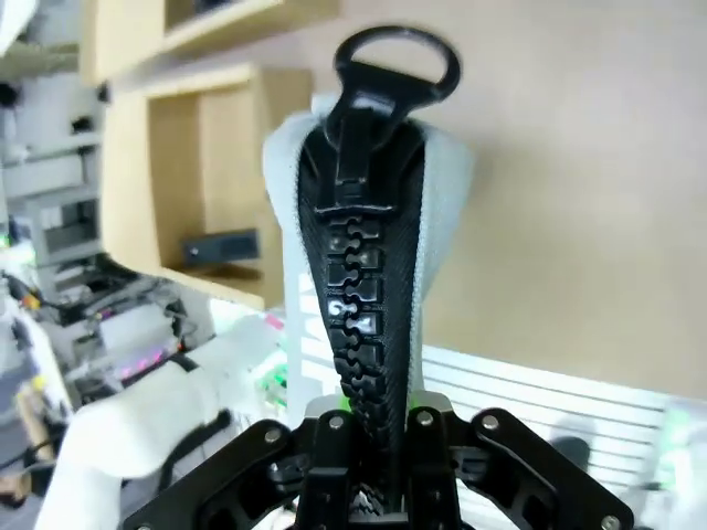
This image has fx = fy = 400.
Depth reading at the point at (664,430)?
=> The depth is 0.408 m.
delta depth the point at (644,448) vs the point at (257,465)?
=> Roughly 0.335 m farther from the camera.
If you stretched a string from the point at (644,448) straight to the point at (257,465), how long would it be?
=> About 0.592 m, straight-line.
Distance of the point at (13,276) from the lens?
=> It's 1.392 m away.
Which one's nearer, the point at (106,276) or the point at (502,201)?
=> The point at (502,201) sits closer.
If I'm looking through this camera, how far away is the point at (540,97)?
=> 0.289 m from the camera.
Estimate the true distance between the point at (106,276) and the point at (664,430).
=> About 2.592 m apart.
